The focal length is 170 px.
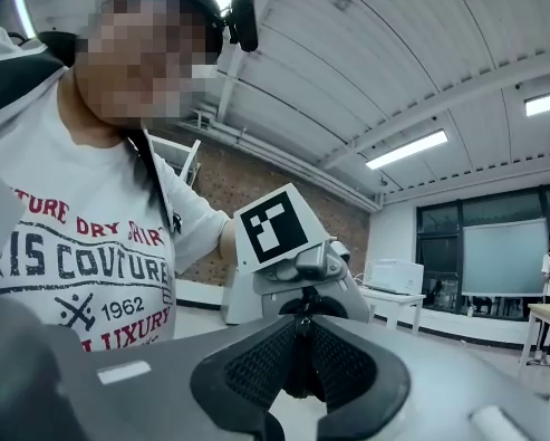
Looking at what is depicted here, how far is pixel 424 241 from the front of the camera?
8.415 ft

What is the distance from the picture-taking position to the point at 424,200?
104.25 inches

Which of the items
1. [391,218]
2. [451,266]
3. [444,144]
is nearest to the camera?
[444,144]

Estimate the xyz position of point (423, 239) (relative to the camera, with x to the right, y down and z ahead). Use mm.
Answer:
(2967, 362, 2594)

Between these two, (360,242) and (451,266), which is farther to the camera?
(360,242)

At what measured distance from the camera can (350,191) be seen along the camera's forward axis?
3.235 m

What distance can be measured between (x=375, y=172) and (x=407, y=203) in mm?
1122

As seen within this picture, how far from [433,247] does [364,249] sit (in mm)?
1548

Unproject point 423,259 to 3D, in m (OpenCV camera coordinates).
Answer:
(2.896, 0.762, 2.493)

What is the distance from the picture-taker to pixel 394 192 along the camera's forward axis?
10.586 ft

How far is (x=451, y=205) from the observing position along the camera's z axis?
219.0 centimetres

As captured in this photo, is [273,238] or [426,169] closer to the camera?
[273,238]

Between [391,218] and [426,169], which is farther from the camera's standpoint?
[391,218]

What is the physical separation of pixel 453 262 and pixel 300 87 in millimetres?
3731

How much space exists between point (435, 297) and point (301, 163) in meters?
3.514

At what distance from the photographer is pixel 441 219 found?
2.342 metres

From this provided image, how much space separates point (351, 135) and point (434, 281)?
303.6cm

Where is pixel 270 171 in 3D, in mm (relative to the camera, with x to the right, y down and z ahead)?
(-92, -879, 2993)

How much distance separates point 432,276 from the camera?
7.332 ft

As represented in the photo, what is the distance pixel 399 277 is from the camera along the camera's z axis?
98.3 centimetres

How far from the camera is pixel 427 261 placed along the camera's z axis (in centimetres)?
239.4

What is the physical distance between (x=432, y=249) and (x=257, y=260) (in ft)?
12.440

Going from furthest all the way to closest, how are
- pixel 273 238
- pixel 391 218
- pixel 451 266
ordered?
pixel 391 218 → pixel 451 266 → pixel 273 238
